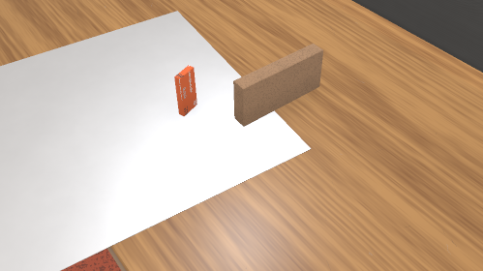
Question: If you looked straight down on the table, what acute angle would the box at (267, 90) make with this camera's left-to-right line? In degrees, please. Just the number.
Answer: 36

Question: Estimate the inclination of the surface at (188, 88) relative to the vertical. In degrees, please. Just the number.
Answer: 0

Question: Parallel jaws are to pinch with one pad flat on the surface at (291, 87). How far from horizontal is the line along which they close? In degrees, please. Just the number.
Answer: 0

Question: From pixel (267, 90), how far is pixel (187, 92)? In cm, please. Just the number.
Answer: 10.0

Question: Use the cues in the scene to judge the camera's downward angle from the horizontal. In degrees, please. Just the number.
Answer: 46

